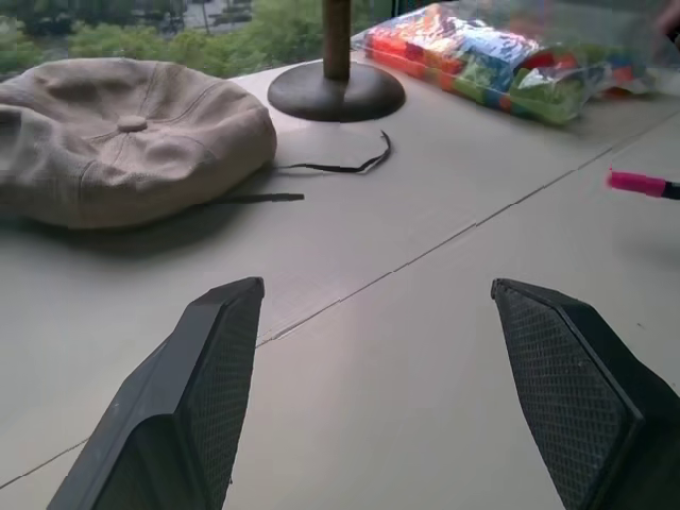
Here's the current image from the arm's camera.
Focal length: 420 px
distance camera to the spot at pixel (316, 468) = 17 centimetres
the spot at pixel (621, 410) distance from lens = 6 centimetres
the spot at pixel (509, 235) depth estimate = 29 centimetres
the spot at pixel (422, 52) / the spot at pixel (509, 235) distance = 31 centimetres
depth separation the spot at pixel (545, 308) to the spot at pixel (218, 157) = 21 centimetres
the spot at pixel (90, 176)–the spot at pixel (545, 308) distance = 27 centimetres
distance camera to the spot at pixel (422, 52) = 50 centimetres
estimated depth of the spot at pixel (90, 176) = 26 centimetres
